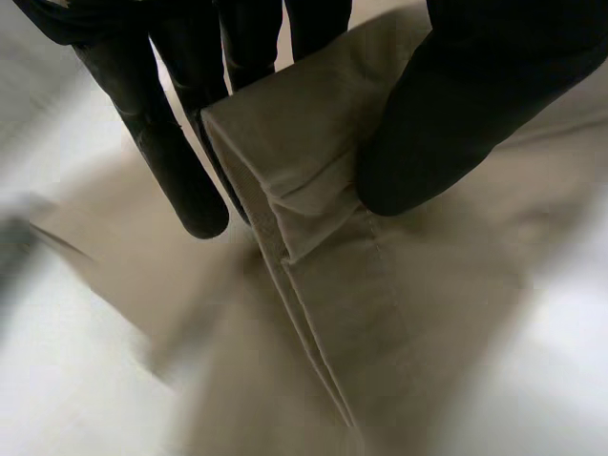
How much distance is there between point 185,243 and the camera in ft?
1.049

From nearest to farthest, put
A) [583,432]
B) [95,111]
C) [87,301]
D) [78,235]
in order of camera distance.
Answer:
[583,432] < [87,301] < [78,235] < [95,111]

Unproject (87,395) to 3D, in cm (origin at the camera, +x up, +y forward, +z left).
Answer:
(-11.7, 25.8, 15.1)

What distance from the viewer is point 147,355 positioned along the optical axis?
0.876 ft

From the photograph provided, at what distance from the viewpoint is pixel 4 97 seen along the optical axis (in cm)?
61.6

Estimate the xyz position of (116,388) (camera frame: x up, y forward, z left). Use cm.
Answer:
(-11.0, 25.4, 12.8)

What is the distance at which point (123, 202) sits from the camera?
38.5 centimetres

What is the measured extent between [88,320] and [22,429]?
0.083 meters

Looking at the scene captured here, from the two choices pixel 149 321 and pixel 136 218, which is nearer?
pixel 149 321

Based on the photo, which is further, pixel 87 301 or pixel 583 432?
pixel 87 301

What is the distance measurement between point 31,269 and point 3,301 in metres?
0.037

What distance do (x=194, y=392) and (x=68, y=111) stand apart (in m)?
0.635

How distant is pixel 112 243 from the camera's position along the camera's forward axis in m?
0.352

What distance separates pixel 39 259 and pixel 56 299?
0.232ft

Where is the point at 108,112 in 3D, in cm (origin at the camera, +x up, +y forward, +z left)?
(17.3, 55.6, 29.1)

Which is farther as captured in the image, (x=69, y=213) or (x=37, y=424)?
(x=69, y=213)

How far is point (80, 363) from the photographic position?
0.279 m

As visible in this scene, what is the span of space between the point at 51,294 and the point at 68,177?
197mm

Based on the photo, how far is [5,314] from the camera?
0.354m

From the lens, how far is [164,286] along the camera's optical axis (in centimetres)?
30.0

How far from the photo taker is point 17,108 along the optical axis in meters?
0.632

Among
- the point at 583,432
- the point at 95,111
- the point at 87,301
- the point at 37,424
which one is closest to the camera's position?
the point at 583,432

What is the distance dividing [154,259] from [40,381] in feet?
0.400
